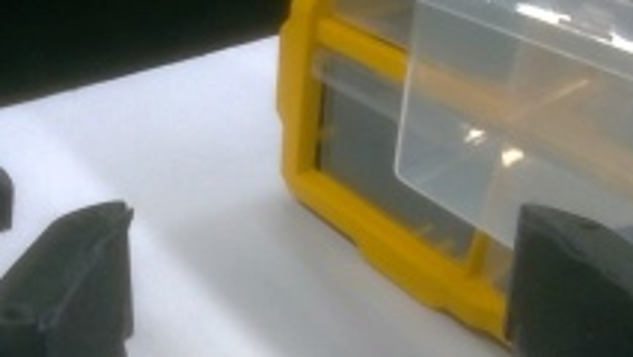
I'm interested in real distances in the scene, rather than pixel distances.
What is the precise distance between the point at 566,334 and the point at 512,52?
3.91 inches

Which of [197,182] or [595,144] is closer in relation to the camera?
[595,144]

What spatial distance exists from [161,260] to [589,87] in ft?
0.832

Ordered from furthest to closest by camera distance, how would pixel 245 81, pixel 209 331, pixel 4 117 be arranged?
pixel 245 81 → pixel 4 117 → pixel 209 331

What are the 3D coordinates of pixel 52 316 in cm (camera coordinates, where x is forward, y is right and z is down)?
(6.6, -2.8, 1.5)

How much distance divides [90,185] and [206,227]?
0.284 ft

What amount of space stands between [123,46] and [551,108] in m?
0.452

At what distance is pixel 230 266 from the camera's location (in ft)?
1.164

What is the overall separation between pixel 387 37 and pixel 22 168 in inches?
10.03

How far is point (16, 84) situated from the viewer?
1.656 feet

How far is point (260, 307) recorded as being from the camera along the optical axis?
0.331 metres

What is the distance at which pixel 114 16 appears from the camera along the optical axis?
0.535 metres

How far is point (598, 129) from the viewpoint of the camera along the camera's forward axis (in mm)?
167

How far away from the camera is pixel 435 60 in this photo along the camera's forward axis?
190mm

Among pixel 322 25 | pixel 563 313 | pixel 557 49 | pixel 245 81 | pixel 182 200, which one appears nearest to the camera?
pixel 563 313

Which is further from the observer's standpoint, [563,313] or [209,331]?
[209,331]

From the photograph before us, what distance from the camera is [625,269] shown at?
0.268 ft

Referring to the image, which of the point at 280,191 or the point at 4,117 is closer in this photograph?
the point at 280,191

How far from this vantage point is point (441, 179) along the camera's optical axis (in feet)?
0.691

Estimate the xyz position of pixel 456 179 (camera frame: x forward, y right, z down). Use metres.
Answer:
(0.206, 0.043, 0.001)

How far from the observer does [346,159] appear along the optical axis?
0.380m

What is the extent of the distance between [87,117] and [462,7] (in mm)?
376

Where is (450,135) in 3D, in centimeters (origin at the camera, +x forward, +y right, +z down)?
(20.1, 4.0, -1.3)
